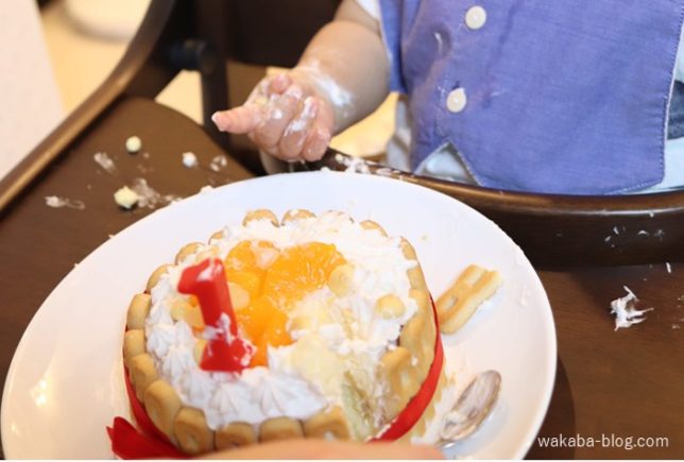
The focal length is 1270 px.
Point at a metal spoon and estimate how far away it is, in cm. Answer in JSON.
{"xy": [471, 408], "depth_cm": 53.3}
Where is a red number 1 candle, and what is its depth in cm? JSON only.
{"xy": [217, 318], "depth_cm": 48.5}
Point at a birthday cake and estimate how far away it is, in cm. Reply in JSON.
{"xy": [285, 338], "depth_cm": 51.6}
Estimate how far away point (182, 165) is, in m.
0.731
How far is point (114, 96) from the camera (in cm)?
78.9
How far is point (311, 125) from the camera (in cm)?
66.7
